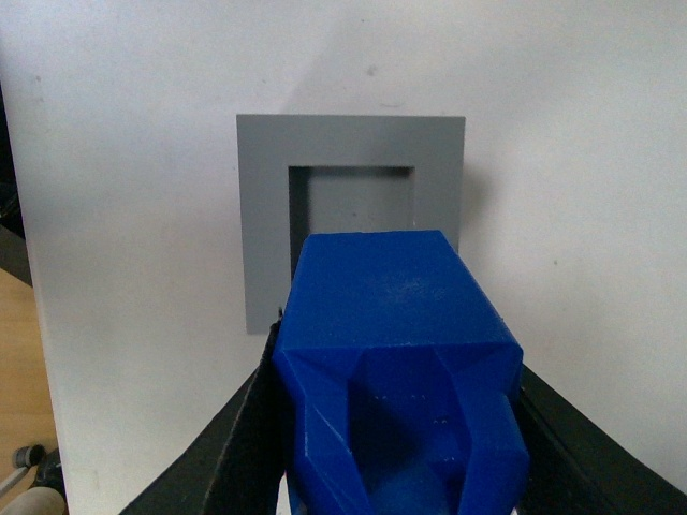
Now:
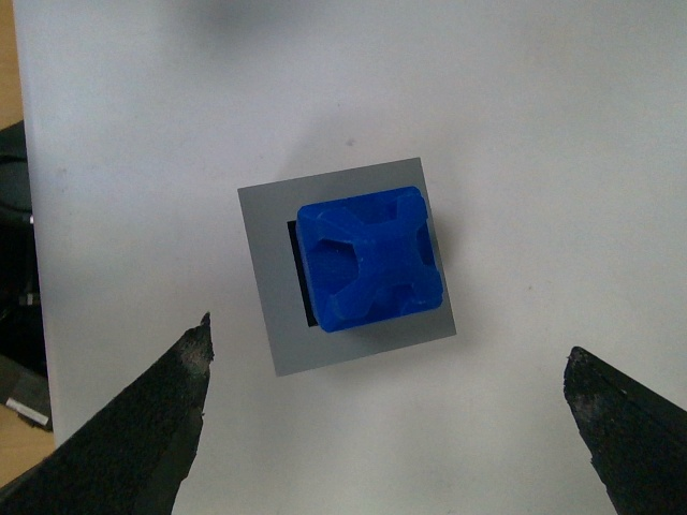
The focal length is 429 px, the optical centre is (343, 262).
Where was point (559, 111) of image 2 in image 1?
[644, 47]
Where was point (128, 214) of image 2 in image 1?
[111, 136]
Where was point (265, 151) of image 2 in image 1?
[269, 73]
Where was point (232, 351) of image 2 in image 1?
[219, 297]
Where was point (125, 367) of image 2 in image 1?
[109, 301]
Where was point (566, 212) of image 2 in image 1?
[619, 180]
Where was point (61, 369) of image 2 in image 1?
[46, 296]
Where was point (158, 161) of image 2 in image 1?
[144, 75]
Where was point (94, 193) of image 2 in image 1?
[74, 109]
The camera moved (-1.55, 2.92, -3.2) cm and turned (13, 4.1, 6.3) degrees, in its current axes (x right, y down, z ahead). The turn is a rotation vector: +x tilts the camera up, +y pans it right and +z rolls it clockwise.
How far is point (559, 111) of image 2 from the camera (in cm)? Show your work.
In image 1: (644, 47)
Lens distortion: small
With the camera's turn undone = (644, 47) rotated by (-13, -4.1, -6.3) degrees = (561, 139)
Shift in y = 139 - 111 = 28 px
Pixels from centre = 139 - 262 = -123 px
Depth = (focal length · move down - pixels from centre · move ahead) / shift = (429 · 2.92 - (-123) · (-3.2)) / 28 = (1252.68 - 393.6) / 28 = 859.08 / 28 = 30.7 cm
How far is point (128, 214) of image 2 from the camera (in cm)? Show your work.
In image 1: (111, 136)
Lens distortion: small
With the camera's turn undone = (111, 136) rotated by (-13, -4.1, -6.3) degrees = (71, 261)
Shift in x = 71 - 128 = -57 px
Pixels from centre = 71 - 343 = -272 px
Depth = (focal length · move right - pixels from centre · move ahead) / shift = (429 · (-1.55) - (-272) · (-3.2)) / (-57) = (-664.95 - 870.4) / (-57) = -1535.35 / (-57) = 26.9 cm
